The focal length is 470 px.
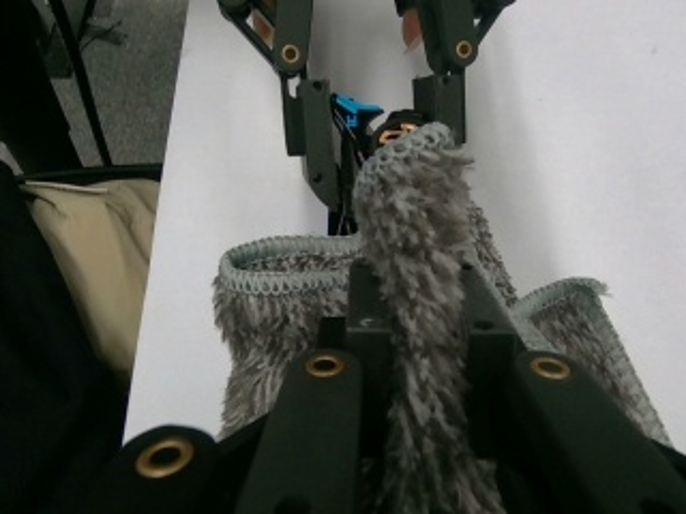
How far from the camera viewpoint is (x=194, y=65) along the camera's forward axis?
235mm

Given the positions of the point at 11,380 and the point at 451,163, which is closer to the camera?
the point at 451,163

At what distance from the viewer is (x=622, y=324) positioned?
0.18 meters

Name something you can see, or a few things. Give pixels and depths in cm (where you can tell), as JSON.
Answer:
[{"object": "car", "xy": [378, 127]}, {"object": "cloth", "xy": [416, 245], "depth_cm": 8.4}]

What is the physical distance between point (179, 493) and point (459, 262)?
5.8 cm

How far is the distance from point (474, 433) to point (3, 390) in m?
0.25

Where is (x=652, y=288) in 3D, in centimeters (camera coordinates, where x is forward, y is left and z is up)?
(18.9, -13.0, -1.3)

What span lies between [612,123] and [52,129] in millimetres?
452

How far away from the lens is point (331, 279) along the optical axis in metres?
0.10

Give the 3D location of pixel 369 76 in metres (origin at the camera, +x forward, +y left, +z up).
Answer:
(0.235, -0.014, 0.092)

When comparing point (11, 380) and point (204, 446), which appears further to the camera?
point (11, 380)

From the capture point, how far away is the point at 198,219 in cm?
20.0

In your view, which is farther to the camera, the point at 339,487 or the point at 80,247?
the point at 80,247

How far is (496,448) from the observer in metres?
0.07

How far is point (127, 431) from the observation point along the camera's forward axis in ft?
0.54

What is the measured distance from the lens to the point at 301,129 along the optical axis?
0.473ft

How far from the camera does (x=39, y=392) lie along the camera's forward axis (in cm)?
23.6

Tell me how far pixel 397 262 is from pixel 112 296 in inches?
9.74
